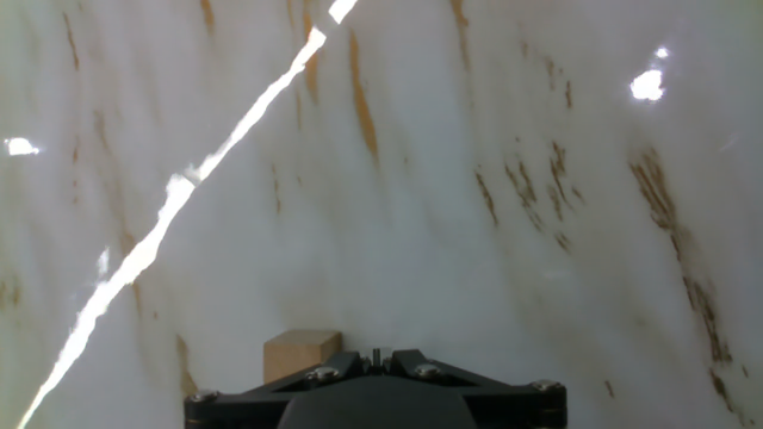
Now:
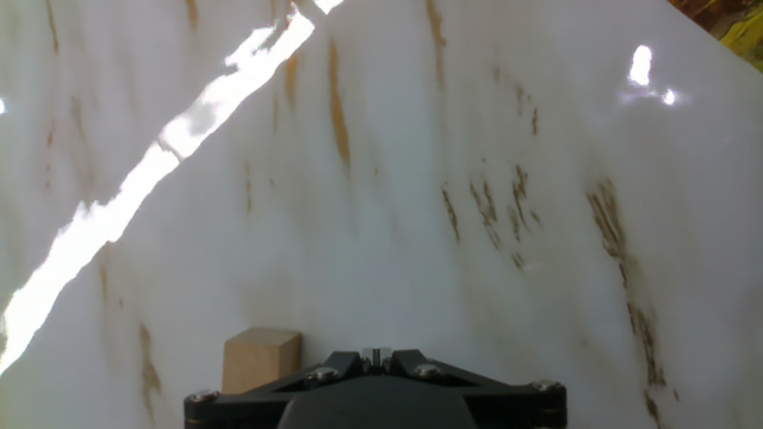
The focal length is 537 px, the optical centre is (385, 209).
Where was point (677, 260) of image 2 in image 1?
[733, 227]
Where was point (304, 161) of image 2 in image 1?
[331, 156]
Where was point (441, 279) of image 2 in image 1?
[482, 266]
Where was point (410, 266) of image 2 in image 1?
[449, 255]
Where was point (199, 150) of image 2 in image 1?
[226, 158]
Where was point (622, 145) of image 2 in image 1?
[664, 112]
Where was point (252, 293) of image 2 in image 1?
[287, 295]
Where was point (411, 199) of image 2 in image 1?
[445, 186]
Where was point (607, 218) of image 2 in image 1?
[654, 189]
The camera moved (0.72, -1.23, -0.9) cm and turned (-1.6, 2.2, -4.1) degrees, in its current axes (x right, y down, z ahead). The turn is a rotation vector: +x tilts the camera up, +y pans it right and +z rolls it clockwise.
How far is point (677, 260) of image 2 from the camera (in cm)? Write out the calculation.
In image 1: (733, 227)
Lens distortion: small
Corrected for the turn = (733, 227) rotated by (1.6, -2.2, 4.1) degrees = (702, 235)
Shift in x = 702 - 677 = 25 px
Pixels from centre = 702 - 385 = 317 px
Depth = (focal length × move right - pixels from centre × move ahead) / shift = (537 × 0.72 - 317 × (-0.9)) / 25 = (386.64 - (-285.3)) / 25 = 671.94 / 25 = 26.9 cm
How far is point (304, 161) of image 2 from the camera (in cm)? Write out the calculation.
In image 1: (331, 156)
Lens distortion: small
Corrected for the turn = (331, 156) rotated by (1.6, -2.2, 4.1) degrees = (314, 136)
Shift in y = 136 - 161 = -25 px
Pixels from centre = 136 - 209 = -73 px
Depth = (focal length × move down - pixels from centre × move ahead) / shift = (537 × (-1.23) - (-73) × (-0.9)) / (-25) = (-660.51 - 65.7) / (-25) = -726.21 / (-25) = 29.0 cm
